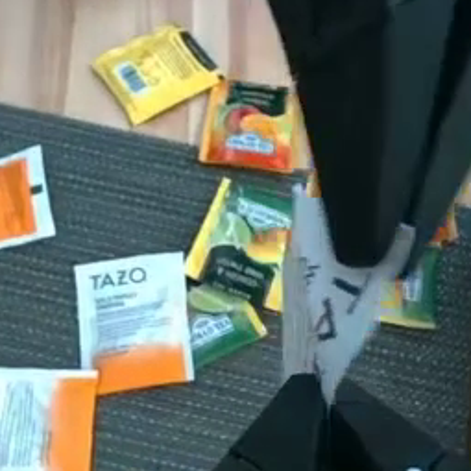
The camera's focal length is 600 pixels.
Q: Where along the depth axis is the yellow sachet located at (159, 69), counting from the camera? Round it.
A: 17 in
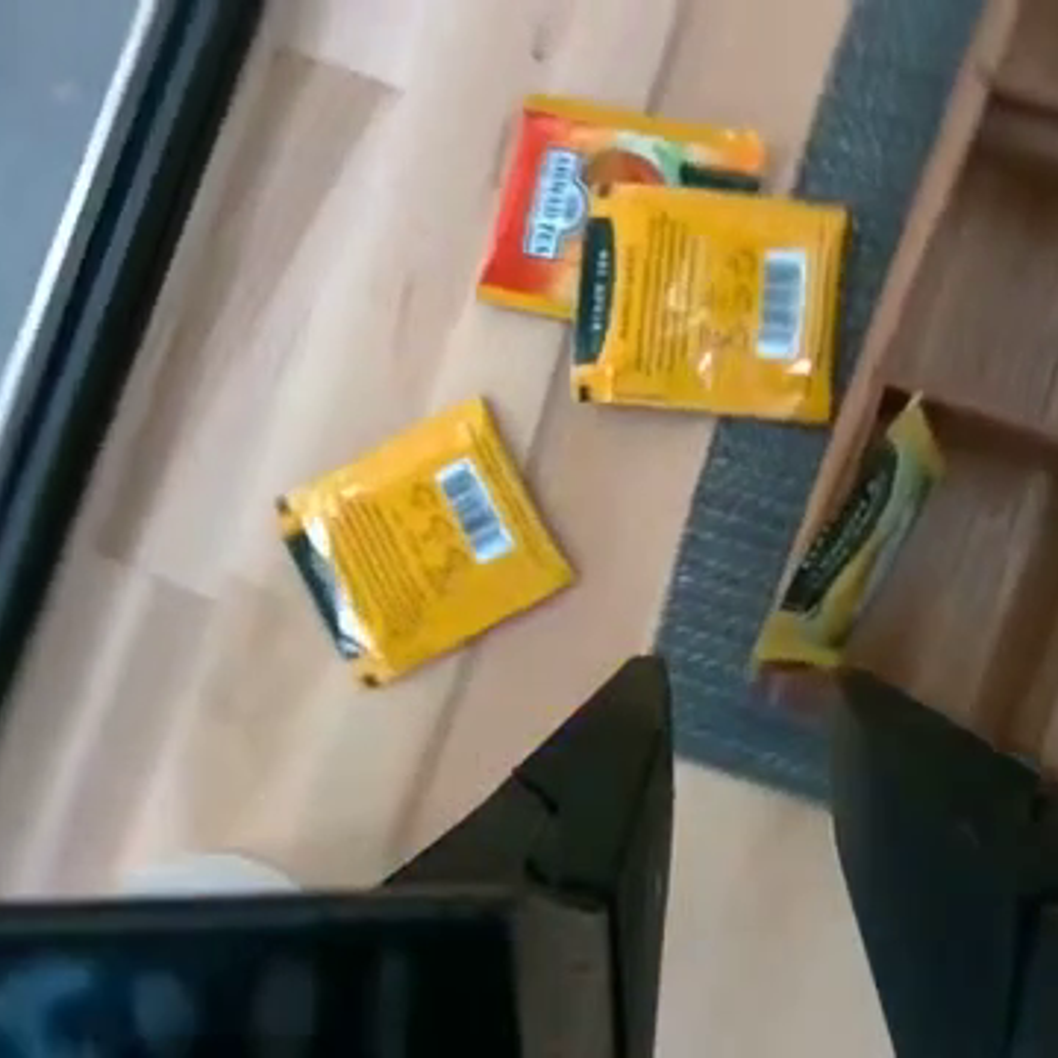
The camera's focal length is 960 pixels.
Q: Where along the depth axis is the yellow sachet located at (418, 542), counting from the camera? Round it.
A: 11 in
